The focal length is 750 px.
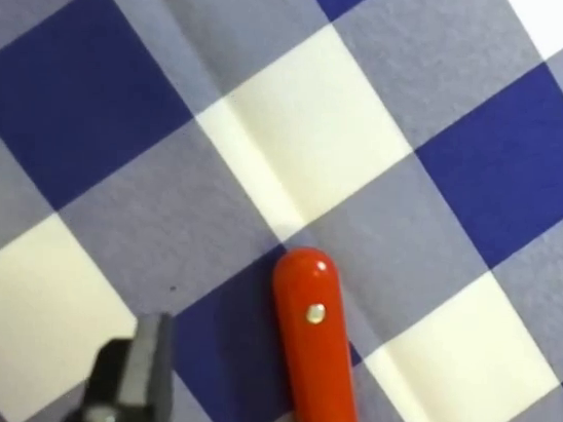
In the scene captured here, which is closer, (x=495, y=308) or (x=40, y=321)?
(x=40, y=321)

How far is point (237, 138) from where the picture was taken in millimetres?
198

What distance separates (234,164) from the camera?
19.8 centimetres

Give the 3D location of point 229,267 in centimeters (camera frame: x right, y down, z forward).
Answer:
(-1.4, 1.5, 19.9)

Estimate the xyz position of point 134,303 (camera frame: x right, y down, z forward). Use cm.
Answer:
(-3.9, 2.4, 19.5)

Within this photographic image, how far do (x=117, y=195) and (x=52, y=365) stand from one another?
47 mm

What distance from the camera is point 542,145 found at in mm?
214

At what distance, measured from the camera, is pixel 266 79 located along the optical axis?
0.651 ft

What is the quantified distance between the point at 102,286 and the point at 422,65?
103mm

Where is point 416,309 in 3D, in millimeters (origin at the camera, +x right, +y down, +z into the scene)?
(37, 27, 210)

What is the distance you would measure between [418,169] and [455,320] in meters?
0.043

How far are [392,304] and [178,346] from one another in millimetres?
60

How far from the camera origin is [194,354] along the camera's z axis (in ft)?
0.651

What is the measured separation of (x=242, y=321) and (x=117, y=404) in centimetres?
8.5

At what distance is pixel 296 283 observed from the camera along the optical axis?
0.193 meters

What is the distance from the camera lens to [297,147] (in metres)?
0.201

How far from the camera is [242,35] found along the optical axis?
0.197m

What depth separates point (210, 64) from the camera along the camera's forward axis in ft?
0.641

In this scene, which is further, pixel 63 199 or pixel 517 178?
pixel 517 178

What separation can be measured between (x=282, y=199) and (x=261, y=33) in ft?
0.142
